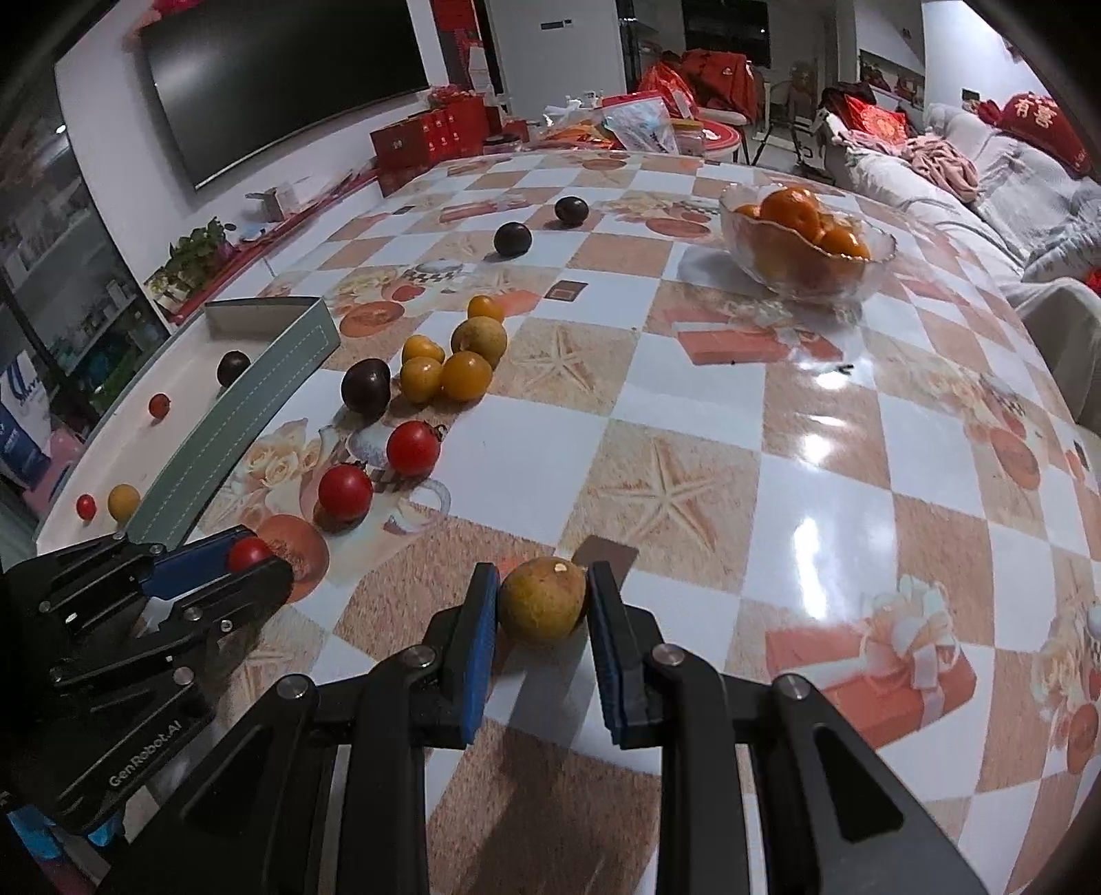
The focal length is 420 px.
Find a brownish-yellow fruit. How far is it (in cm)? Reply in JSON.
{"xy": [544, 601], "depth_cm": 10.4}
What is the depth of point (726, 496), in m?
0.148
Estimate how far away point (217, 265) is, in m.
1.314
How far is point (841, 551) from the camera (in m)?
0.126
